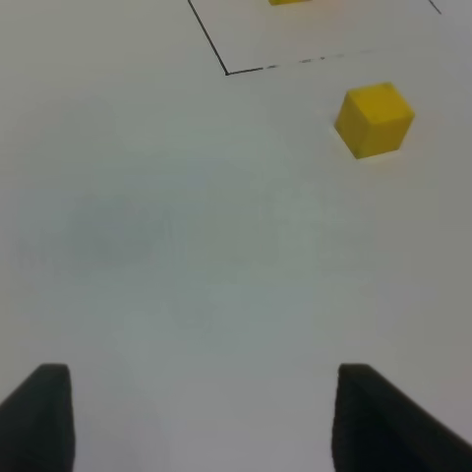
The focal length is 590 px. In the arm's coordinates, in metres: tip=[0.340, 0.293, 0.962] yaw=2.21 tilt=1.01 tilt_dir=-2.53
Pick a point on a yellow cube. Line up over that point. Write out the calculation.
Yellow cube: pixel (376, 117)
Where the gripper would land: below the image
Offset right in the image ≈ 0.144 m
Offset up in the image ≈ 0.286 m
Image right, in the arm's axes = (cos(yaw), sin(yaw)) = (cos(2.21), sin(2.21)) = (-0.597, 0.803)
Image up, in the arm's axes = (-sin(yaw), cos(yaw)) = (-0.803, -0.597)
Move = offset right × image right + offset up × image up = 0.144 × (-0.597, 0.803) + 0.286 × (-0.803, -0.597) = (-0.316, -0.055) m
Goal = tip + move = (0.340, 0.293) + (-0.316, -0.055) = (0.024, 0.238) m
Length of the move = √((-0.316)² + (-0.055)²) = 0.321 m
Lined up to begin with (within 0.02 m)? 0.321 ≥ 0.02, so no
